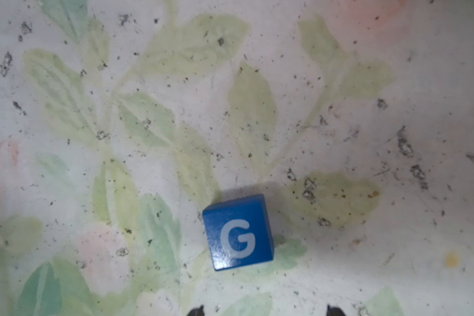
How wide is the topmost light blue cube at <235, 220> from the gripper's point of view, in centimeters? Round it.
~3 centimeters
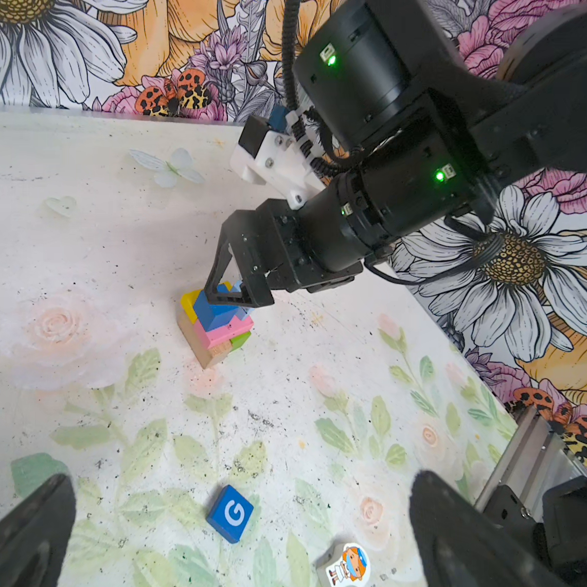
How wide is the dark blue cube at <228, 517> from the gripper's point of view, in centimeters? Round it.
~3 centimeters
